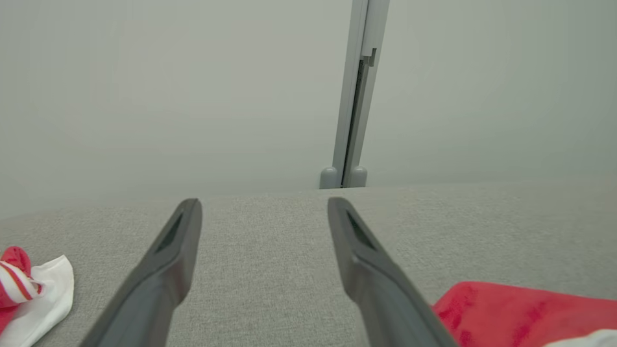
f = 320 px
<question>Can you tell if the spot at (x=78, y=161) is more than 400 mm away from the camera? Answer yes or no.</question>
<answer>Yes.</answer>
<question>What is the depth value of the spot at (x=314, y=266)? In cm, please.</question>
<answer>29.0 cm.</answer>
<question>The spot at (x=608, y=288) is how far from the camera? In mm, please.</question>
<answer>298 mm.</answer>
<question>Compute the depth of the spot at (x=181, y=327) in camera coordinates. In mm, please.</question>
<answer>222 mm.</answer>
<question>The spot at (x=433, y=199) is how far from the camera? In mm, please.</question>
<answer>431 mm.</answer>
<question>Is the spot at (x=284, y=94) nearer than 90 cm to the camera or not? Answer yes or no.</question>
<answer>Yes.</answer>
